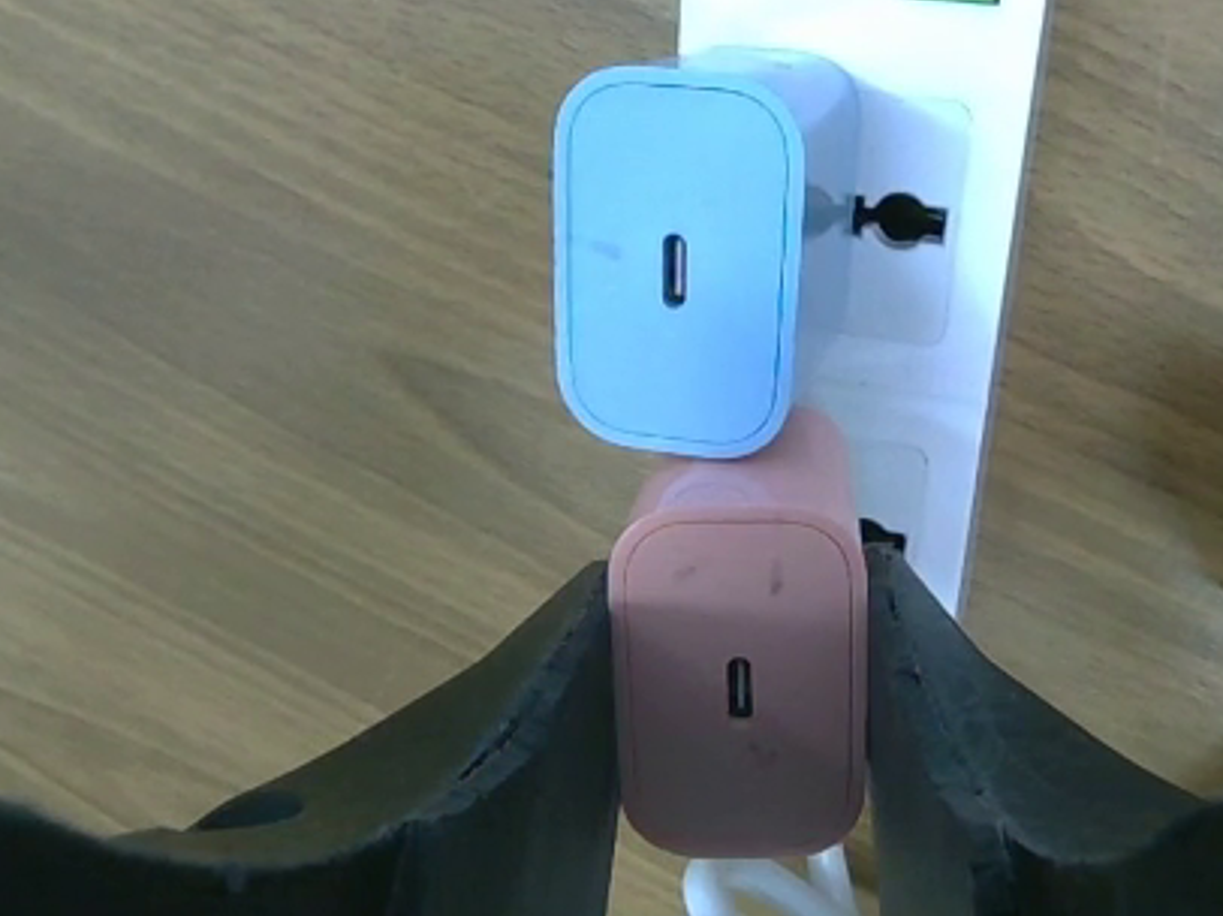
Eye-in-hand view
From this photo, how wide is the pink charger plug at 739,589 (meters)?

Maybe 0.026 m.

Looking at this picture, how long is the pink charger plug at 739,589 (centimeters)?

Estimated 4.3 cm.

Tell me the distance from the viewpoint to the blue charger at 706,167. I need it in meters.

Its depth is about 0.124 m.

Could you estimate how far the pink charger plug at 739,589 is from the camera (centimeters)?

12.3 cm from the camera.

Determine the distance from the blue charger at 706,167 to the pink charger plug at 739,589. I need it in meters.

Close to 0.044 m.

